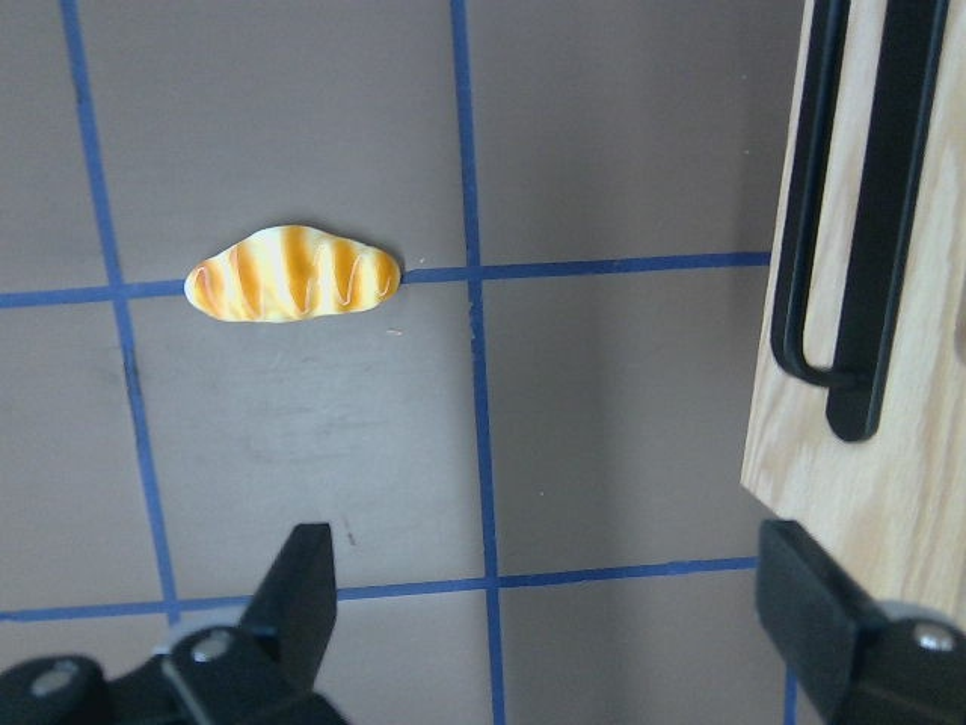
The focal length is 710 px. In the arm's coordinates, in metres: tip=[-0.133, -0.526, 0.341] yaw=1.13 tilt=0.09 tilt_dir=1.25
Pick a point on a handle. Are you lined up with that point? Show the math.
Handle: pixel (913, 26)
Going straight down, the gripper lands at: (480, 321)
Offset right in the picture ~ 0.141 m
Offset up in the picture ~ 0.132 m
Picture right, in the arm's axes = (cos(yaw), sin(yaw)) = (cos(1.13), sin(1.13)) = (0.427, 0.904)
Picture up, in the arm's axes = (-sin(yaw), cos(yaw)) = (-0.904, 0.427)
Move = offset right * picture right + offset up * picture up = 0.141 * (0.427, 0.904) + 0.132 * (-0.904, 0.427) = (-0.059, 0.184) m
New position = tip + move = (-0.133, -0.526) + (-0.059, 0.184) = (-0.192, -0.342) m
Distance to move = sqrt((-0.059)**2 + 0.184**2) = 0.193 m
Lined up (within 0.02 m)? 0.193 >= 0.02, so no
